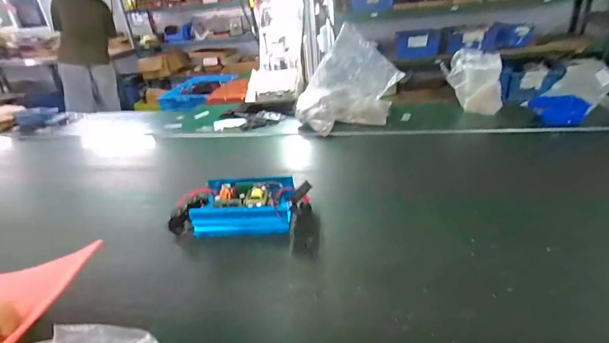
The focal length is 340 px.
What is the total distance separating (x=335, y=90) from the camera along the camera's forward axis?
3.844 feet

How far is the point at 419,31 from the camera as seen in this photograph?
237.4 centimetres

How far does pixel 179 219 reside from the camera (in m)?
0.773

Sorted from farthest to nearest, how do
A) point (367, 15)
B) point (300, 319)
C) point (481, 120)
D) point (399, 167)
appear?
point (367, 15), point (399, 167), point (481, 120), point (300, 319)

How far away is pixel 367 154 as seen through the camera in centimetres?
123.1

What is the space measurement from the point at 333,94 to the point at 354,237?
1.804 feet

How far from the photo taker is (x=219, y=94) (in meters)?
1.508

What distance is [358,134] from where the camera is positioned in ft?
3.936

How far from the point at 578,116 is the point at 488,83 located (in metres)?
0.255

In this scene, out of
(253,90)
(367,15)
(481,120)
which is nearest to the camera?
(481,120)

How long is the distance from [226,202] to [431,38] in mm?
2111

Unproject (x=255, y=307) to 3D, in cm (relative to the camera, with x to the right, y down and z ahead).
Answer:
(-11.2, 30.8, 76.7)

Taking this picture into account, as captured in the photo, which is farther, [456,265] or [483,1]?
[483,1]

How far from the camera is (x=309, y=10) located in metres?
1.172

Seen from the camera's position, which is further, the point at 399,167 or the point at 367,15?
the point at 367,15

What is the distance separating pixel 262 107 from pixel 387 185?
1.935ft

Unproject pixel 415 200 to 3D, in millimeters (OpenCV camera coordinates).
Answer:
(407, 105, 1251)

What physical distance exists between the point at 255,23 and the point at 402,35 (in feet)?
4.230

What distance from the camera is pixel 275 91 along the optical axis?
1369 millimetres

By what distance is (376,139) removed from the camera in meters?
1.210

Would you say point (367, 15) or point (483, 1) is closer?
point (483, 1)

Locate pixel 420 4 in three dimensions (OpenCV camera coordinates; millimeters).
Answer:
(763, -1098, 2246)

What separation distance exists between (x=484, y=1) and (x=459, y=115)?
1367 millimetres
